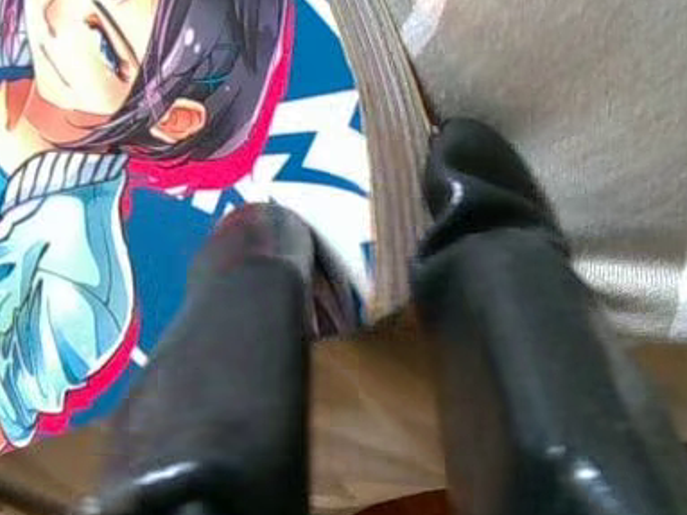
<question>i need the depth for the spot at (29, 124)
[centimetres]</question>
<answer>about 13.0cm</answer>
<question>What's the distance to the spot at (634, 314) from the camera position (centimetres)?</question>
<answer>about 9.7cm</answer>
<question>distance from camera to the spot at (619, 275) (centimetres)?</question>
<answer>about 9.6cm</answer>
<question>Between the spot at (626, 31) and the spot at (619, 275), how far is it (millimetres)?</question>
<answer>about 32mm</answer>
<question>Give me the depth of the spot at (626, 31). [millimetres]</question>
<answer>about 79mm</answer>
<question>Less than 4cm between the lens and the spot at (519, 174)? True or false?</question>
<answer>false</answer>
